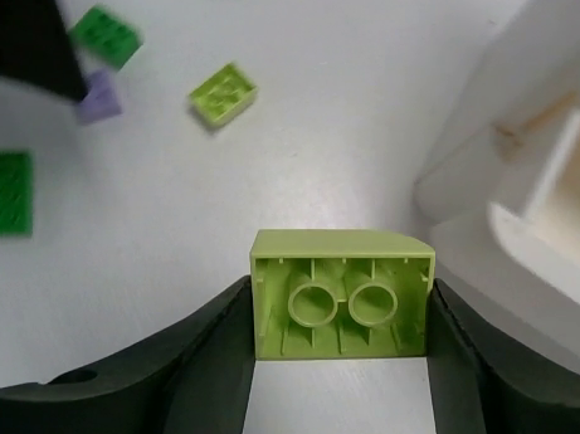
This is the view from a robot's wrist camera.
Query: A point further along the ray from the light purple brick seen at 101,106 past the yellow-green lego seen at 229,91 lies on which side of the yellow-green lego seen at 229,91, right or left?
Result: right
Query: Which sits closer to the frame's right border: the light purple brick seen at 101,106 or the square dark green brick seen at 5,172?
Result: the light purple brick
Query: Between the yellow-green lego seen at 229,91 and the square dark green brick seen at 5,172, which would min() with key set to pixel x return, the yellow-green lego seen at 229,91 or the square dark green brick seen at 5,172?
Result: the square dark green brick
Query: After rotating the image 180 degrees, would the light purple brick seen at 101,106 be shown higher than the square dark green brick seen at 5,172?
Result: no
